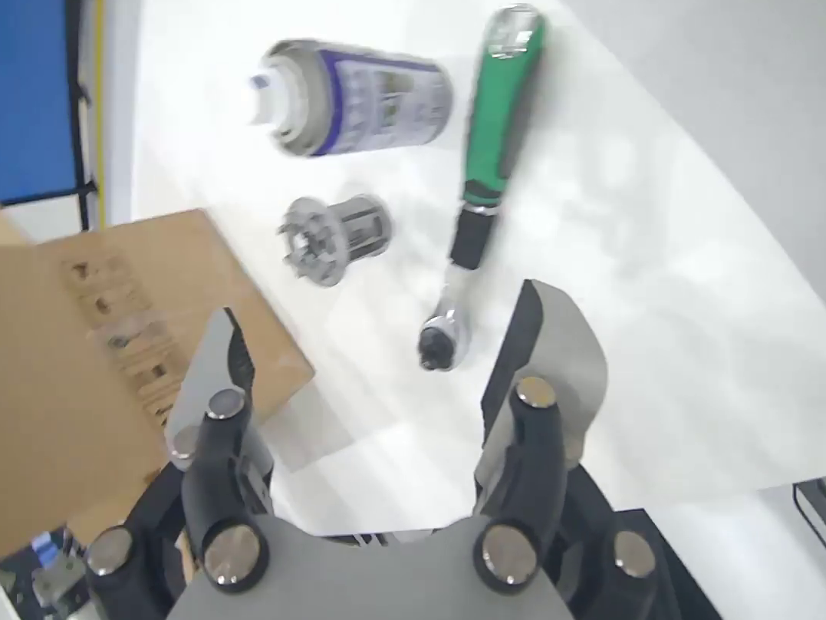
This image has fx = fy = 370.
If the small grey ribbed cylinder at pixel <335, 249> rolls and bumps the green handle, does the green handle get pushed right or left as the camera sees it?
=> right
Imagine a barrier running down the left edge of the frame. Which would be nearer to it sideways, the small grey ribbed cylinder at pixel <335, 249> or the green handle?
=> the small grey ribbed cylinder
